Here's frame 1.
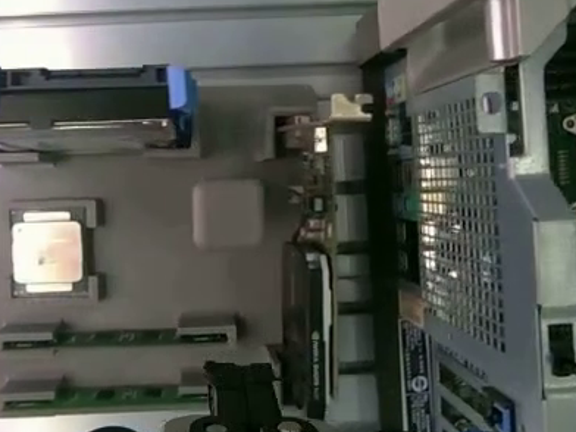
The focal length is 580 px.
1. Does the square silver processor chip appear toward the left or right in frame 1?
left
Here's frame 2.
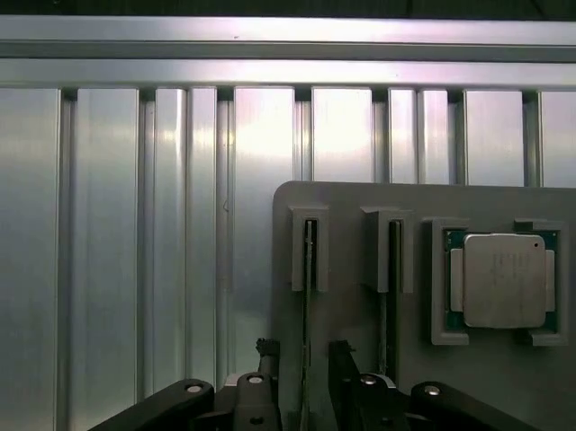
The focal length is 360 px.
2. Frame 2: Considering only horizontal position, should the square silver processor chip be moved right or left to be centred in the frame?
left
